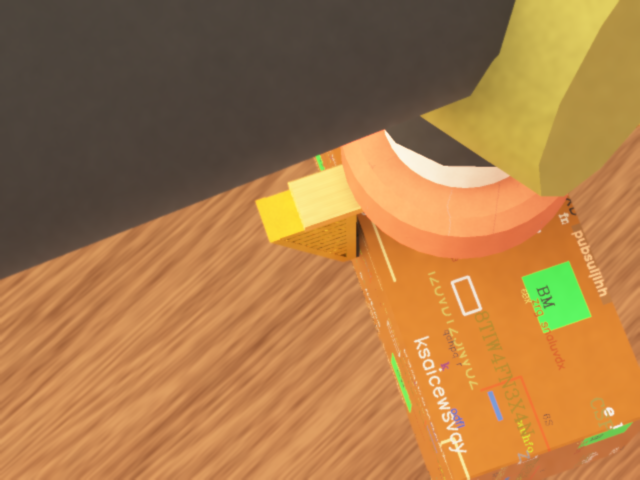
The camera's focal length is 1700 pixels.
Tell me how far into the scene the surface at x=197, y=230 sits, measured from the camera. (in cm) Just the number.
186.6
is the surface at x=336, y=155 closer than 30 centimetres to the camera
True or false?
False.
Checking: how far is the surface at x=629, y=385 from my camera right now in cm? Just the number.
55.9
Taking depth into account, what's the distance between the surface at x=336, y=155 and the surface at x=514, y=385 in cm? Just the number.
9.9
